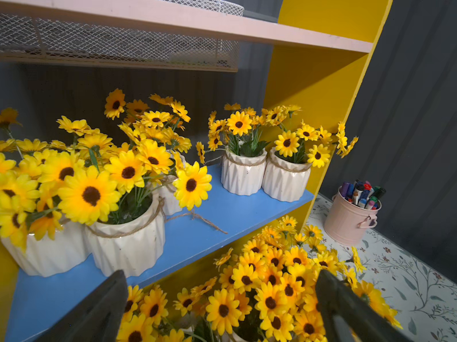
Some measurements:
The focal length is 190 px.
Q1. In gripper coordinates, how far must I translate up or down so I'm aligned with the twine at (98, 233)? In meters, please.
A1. down: 0.064 metres

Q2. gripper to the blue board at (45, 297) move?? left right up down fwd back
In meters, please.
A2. left: 0.197 metres; down: 0.129 metres; forward: 0.070 metres

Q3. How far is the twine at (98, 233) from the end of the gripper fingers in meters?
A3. 0.174 metres

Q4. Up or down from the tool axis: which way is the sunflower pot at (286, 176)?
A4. down

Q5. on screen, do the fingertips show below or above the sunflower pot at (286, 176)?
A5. below

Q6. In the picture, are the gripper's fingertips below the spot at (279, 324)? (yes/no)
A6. no

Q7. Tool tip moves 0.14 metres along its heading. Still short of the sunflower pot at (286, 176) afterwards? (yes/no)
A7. yes

